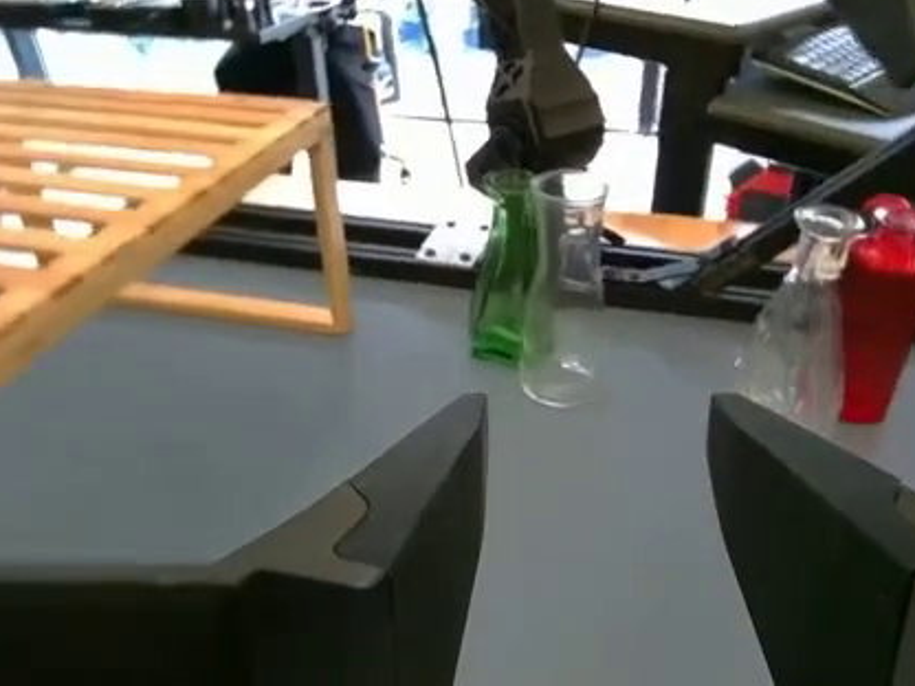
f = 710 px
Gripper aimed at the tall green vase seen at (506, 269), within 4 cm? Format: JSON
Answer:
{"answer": false}
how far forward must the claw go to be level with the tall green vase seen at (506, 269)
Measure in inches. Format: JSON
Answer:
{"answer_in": 14.1}
